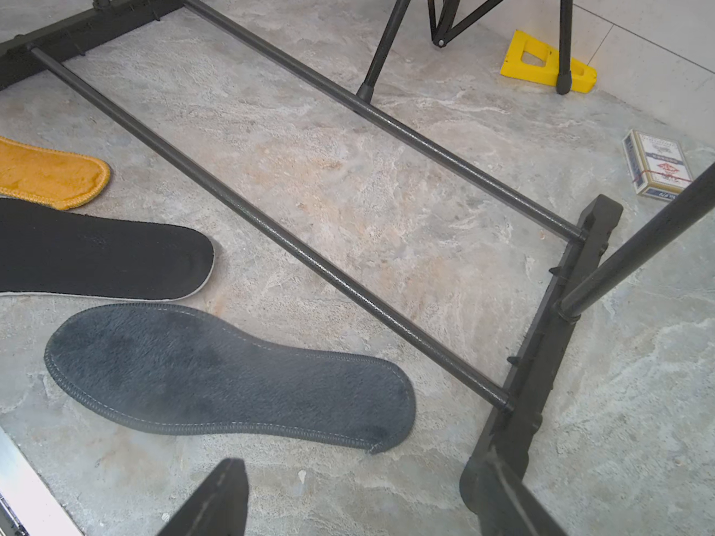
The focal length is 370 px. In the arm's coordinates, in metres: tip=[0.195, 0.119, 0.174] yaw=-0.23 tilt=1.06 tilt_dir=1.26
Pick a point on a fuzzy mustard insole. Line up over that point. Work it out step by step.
Fuzzy mustard insole: pixel (37, 174)
Going straight down, the gripper lands at: (324, 505)
Error right in the image ≈ -0.270 m
Error up in the image ≈ 0.231 m
Image right, in the arm's axes = (cos(yaw), sin(yaw)) = (cos(-0.23), sin(-0.23)) = (0.974, -0.228)
Image up, in the arm's axes = (-sin(yaw), cos(yaw)) = (0.228, 0.974)
Move = error right × image right + error up × image up = -0.270 × (0.974, -0.228) + 0.231 × (0.228, 0.974) = (-0.210, 0.287) m
Goal = tip + move = (0.195, 0.119) + (-0.210, 0.287) = (-0.015, 0.406) m
Length of the move = √((-0.210)² + 0.287²) = 0.356 m
Lined up already (within 0.02 m)? 0.356 ≥ 0.02, so no
